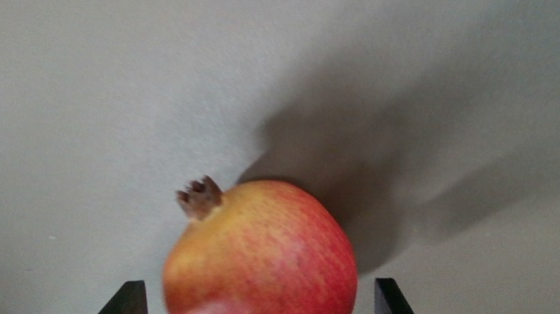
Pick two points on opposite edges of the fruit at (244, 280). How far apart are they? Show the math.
Physical span ≈ 7.1 cm
Endpoints: (163, 276), (355, 287)
Span in pixels = √((355 − 163)² + (287 − 276)²) = 192 px
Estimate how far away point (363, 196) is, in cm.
17.3
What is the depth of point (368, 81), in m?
0.154
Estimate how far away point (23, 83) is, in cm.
19.9
